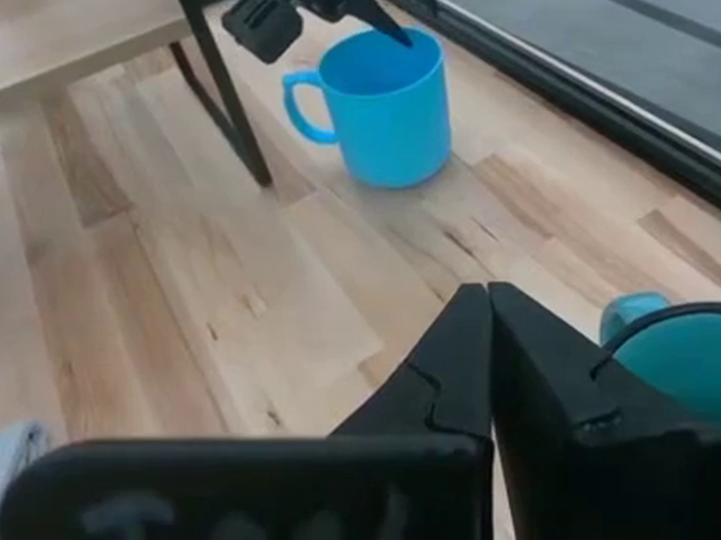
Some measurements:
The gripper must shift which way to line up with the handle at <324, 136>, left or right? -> left
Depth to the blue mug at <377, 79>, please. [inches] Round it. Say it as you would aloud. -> eighteen inches
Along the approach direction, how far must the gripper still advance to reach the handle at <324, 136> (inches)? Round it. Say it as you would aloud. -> fourteen inches
